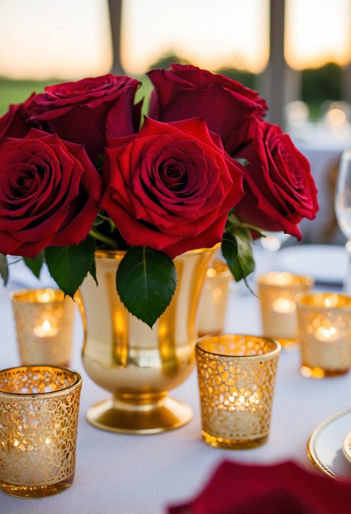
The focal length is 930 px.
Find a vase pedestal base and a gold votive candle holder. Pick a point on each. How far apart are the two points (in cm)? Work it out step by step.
Vase pedestal base: pixel (139, 416), depth ≈ 66.7 cm
Gold votive candle holder: pixel (236, 388), depth ≈ 62.3 cm
Gap across the image ≈ 7.2 cm
Depth gap = 66.7 − 62.3 = 4.4 cm
Total distance = √(gap across the image² + depth gap²) = √(7.2² + 4.4²) = 8.4 cm
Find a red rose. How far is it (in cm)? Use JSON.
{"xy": [170, 187], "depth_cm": 57.4}
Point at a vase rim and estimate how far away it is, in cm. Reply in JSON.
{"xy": [123, 252], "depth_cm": 62.9}
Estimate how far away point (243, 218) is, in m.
0.643
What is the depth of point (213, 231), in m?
0.576
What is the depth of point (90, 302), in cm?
65.7
